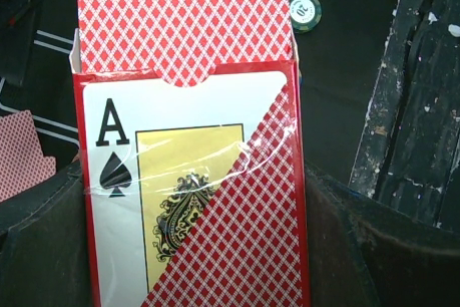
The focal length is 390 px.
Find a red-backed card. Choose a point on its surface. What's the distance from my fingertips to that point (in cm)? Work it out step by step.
Where the fingertips would meet: at (198, 161), depth: about 14.9 cm
Red-backed card: at (186, 67), depth: about 11.4 cm
Forward = object depth - fingertip depth = 11.4 - 14.9 = -3.5 cm
Right of the fingertips: about -0.3 cm
Down from the fingertips: about -3.1 cm
Total distance = sqrt(forward^2 + right^2 + down^2) = sqrt((-3.5)^2 + (-0.3)^2 + (-3.1)^2) = 4.7 cm
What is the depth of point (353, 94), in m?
0.395
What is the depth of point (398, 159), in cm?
40.0
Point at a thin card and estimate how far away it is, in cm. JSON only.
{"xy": [164, 142], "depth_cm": 11.1}
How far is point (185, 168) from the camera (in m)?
0.111
